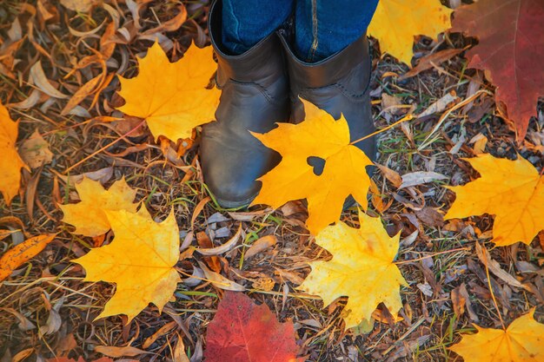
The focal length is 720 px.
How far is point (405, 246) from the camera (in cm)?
90.6
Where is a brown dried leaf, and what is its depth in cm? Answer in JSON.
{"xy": [36, 151], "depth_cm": 93.9}
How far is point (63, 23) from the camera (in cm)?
99.0
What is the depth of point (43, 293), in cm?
88.6
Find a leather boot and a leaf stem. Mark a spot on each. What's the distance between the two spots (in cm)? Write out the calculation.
Leather boot: at (335, 88), depth ≈ 85.3 cm
Leaf stem: at (490, 288), depth ≈ 89.0 cm
Difference in the image plane ≈ 31.1 cm
Depth difference = 89.0 - 85.3 = 3.7 cm
Straight-line distance = sqrt(difference in the image plane^2 + depth difference^2) = sqrt(31.1^2 + 3.7^2) = 31.3 cm
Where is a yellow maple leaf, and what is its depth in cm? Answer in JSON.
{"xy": [304, 176], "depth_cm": 85.1}
